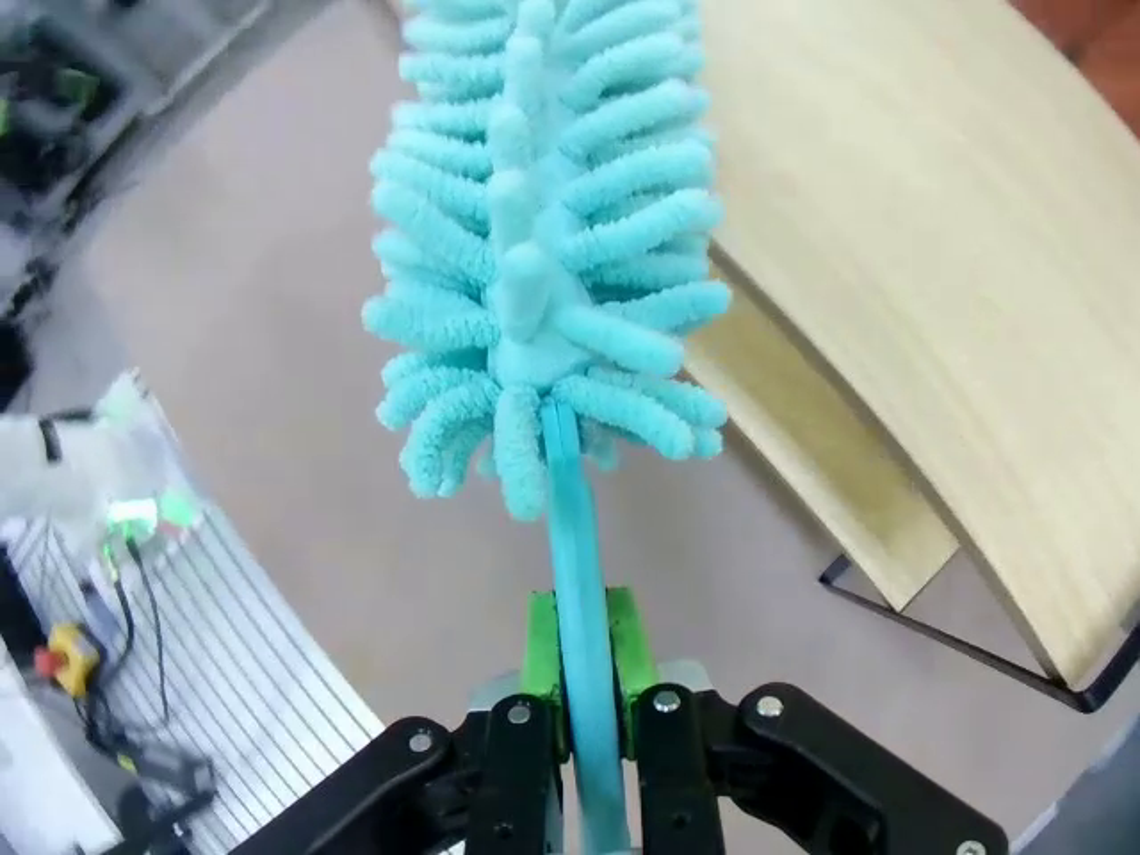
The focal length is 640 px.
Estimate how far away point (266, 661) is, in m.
0.690
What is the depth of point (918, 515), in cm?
34.3
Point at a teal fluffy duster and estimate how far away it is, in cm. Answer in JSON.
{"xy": [544, 177], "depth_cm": 14.7}
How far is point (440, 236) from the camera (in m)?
0.149
